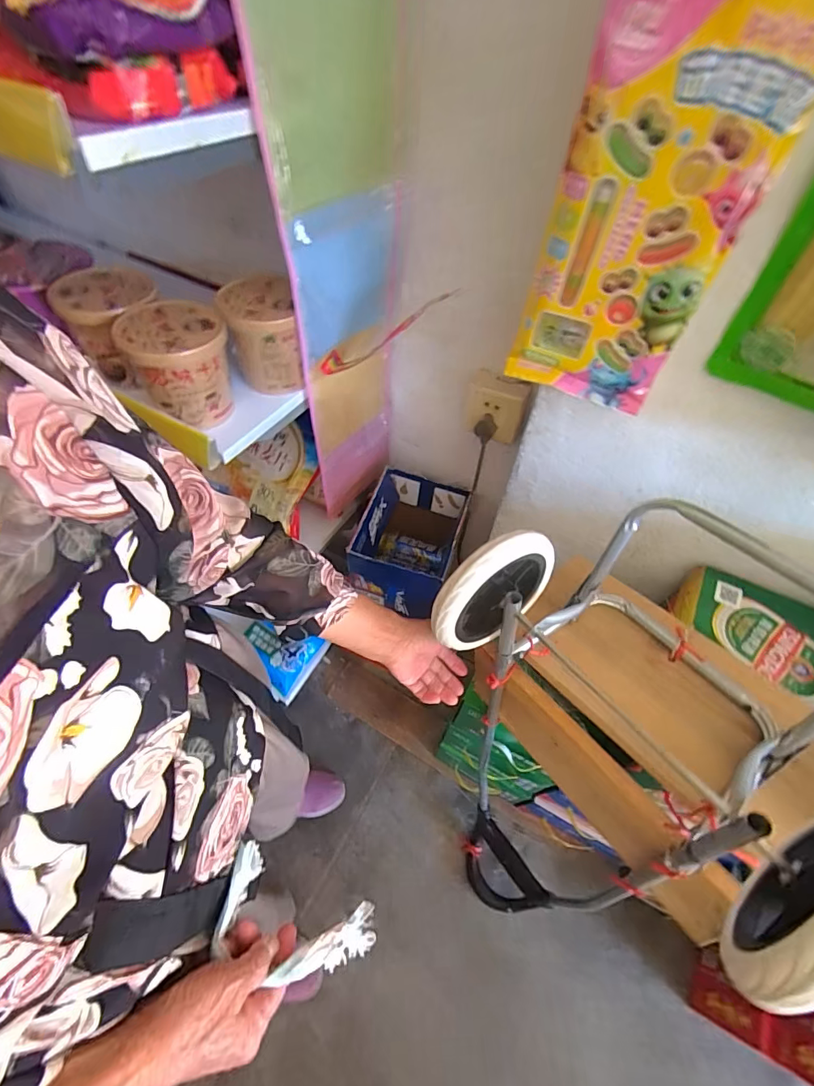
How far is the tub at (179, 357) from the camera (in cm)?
55.4
